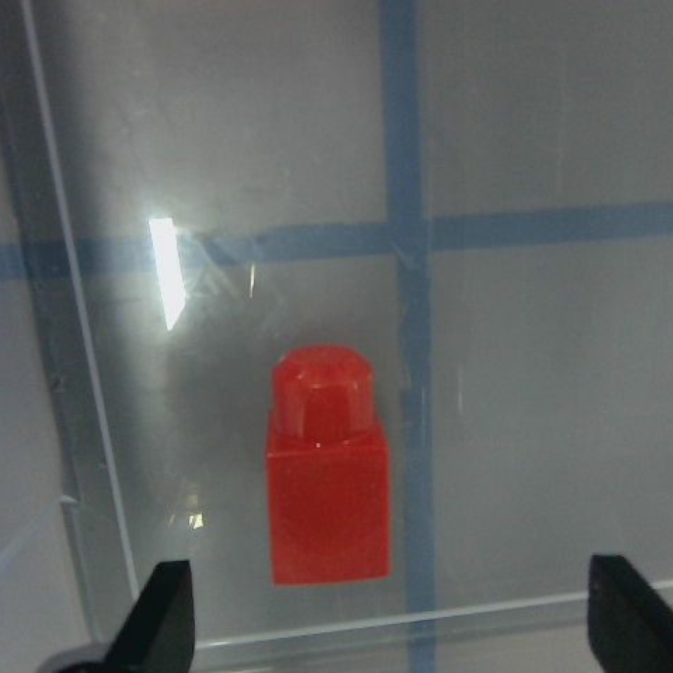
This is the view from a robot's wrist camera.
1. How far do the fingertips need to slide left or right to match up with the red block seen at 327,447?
1.5 cm to the left
